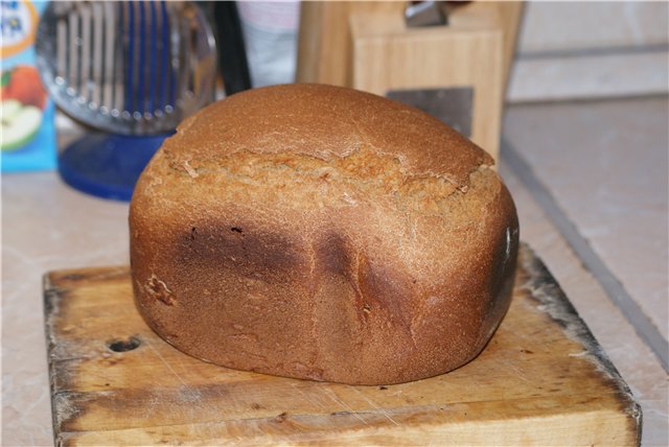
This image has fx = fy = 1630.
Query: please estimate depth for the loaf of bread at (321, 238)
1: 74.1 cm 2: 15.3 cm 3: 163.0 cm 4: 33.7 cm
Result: 1: 74.1 cm
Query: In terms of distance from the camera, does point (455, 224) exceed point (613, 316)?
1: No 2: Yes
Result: 1: No
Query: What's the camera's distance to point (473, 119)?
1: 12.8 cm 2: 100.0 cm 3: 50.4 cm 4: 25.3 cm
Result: 2: 100.0 cm
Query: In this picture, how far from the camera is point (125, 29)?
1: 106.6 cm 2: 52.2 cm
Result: 1: 106.6 cm
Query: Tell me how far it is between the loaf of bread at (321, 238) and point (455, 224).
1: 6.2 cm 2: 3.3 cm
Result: 1: 6.2 cm
